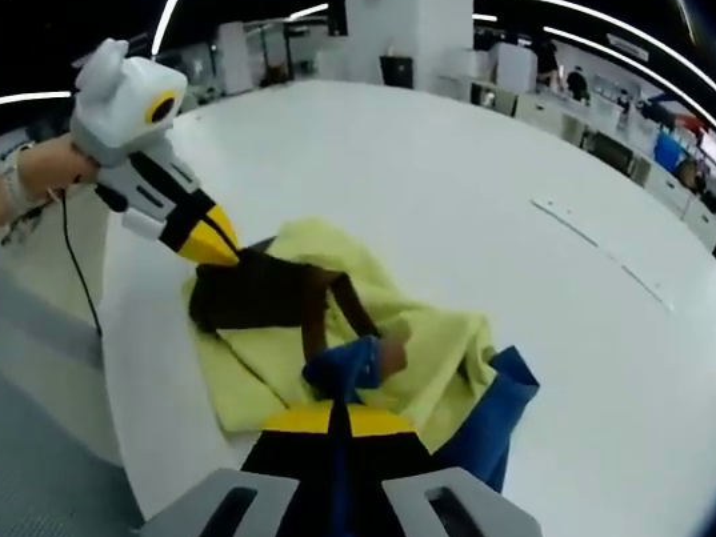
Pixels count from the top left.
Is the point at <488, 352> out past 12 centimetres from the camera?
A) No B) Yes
B
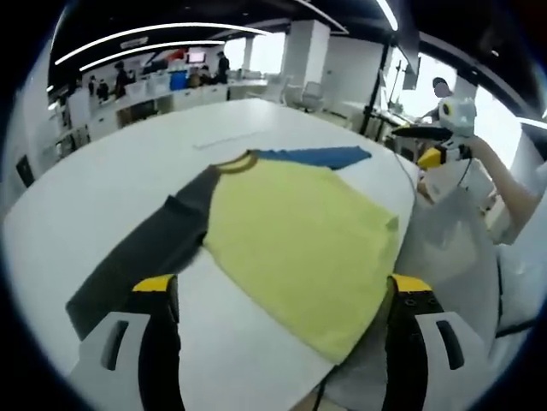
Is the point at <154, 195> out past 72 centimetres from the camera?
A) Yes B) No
B
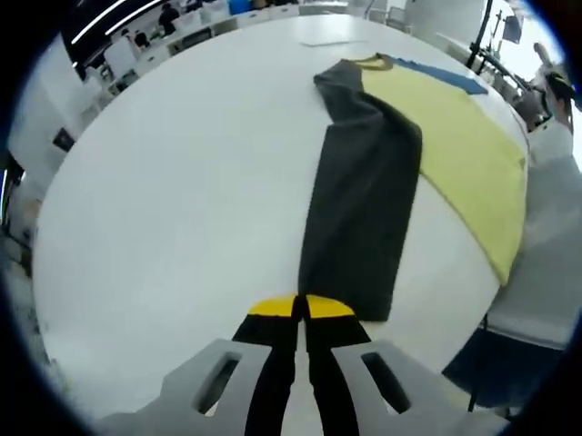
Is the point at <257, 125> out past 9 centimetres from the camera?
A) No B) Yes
B
